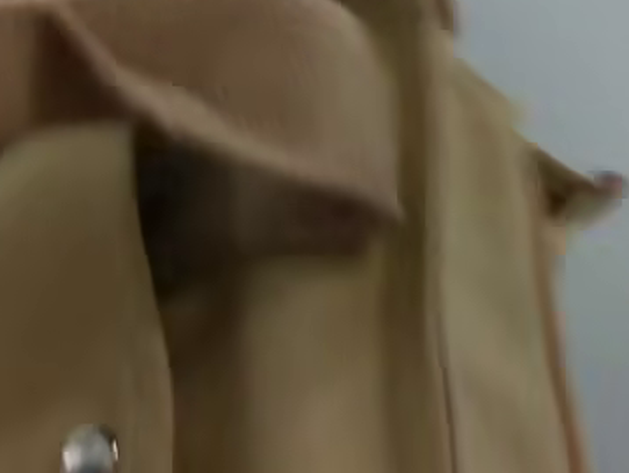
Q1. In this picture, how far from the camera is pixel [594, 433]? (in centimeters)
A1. 55.7

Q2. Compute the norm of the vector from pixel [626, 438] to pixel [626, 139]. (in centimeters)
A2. 16.7

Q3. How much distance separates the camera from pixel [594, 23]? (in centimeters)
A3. 62.3

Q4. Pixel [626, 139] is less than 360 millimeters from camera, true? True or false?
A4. False

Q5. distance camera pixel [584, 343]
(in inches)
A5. 22.6

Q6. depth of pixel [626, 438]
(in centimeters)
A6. 54.8

